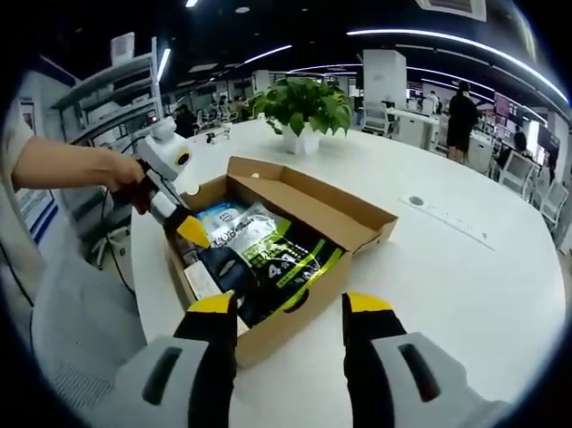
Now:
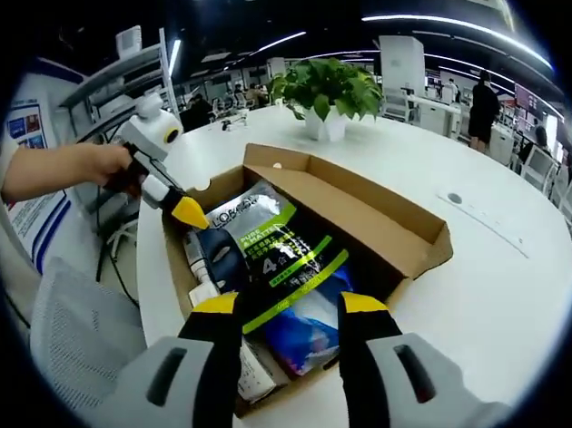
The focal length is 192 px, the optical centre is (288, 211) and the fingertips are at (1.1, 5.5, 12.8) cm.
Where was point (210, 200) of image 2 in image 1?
[199, 204]
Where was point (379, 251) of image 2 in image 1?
[333, 238]
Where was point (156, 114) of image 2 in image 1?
[169, 136]
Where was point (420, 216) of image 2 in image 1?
[371, 211]
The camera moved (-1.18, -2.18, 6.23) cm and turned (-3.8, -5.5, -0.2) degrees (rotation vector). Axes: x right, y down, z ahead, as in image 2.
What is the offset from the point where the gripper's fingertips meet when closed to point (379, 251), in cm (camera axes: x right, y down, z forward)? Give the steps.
In image 1: (333, 238)
Lens distortion: too large to triangulate
Depth by eye: about 14.6 cm
Right of the camera: about 7.7 cm
Down from the camera: about 3.4 cm
From the fingertips = (right, down, depth) - fingertips = (7.7, 3.4, 14.6) - (1.1, 5.5, 12.8) = (6.6, -2.1, 1.8) cm
Between the fingers? no
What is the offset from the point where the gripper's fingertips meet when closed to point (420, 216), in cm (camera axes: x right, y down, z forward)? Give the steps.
In image 1: (371, 211)
Lens distortion: too large to triangulate
Depth by eye: about 23.2 cm
Right of the camera: about 19.4 cm
Down from the camera: about 0.7 cm
From the fingertips = (right, down, depth) - fingertips = (19.4, 0.7, 23.2) - (1.1, 5.5, 12.8) = (18.3, -4.8, 10.4) cm
Between the fingers? no
